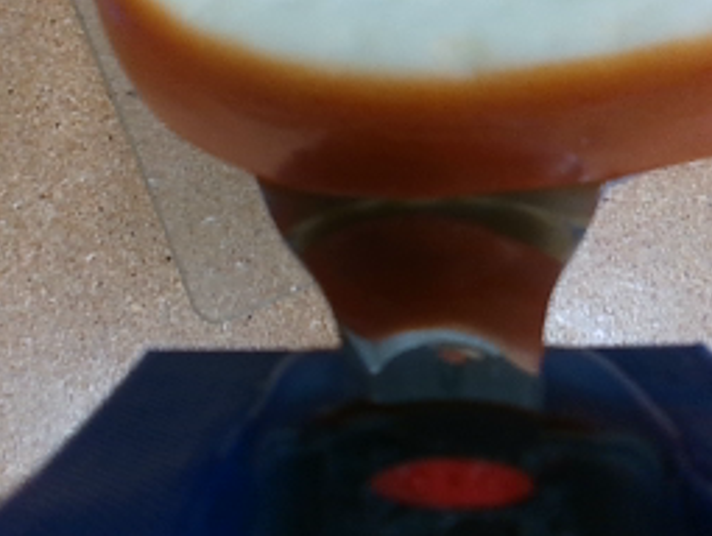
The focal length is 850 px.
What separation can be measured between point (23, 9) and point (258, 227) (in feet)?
0.374

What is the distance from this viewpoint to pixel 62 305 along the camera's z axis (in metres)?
0.292

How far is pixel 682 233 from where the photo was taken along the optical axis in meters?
0.288

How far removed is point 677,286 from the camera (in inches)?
11.28

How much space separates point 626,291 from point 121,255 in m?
0.171

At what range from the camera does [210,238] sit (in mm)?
292

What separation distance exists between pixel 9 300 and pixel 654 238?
21.9 centimetres

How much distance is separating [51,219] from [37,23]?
7.0cm

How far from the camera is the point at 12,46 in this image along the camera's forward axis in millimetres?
300

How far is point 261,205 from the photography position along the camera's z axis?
292mm

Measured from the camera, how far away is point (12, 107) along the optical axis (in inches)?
11.74

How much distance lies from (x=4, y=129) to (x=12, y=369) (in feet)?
0.272

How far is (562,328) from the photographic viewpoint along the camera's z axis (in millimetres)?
286

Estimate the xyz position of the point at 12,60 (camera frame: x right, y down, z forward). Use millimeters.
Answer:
(-120, -73, 300)

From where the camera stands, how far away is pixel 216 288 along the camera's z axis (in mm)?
291

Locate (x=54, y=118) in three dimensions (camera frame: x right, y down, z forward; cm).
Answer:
(-10.5, -5.2, 29.7)

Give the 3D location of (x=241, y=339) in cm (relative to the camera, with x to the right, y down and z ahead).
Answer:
(-3.9, 2.4, 28.9)

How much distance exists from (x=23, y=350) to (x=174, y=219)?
0.220 feet
